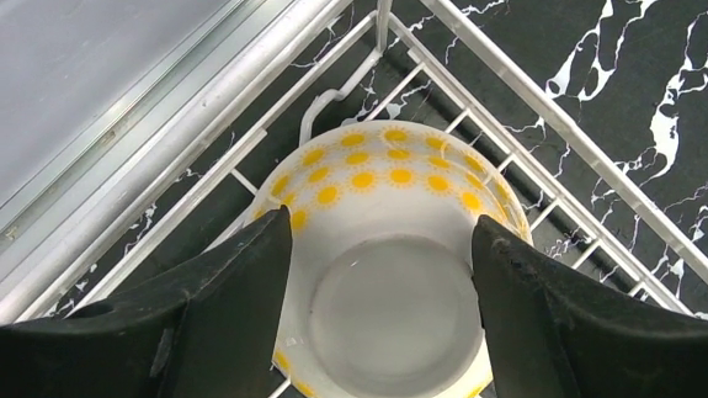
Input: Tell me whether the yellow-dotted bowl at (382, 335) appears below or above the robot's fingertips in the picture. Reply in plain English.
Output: The yellow-dotted bowl at (382, 335) appears below the robot's fingertips in the picture.
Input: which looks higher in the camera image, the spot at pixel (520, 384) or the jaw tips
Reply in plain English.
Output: In the camera image, the jaw tips appear higher than the spot at pixel (520, 384).
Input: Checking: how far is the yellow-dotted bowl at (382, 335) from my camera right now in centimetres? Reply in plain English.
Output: By my estimate, the yellow-dotted bowl is 14.2 cm from the camera.
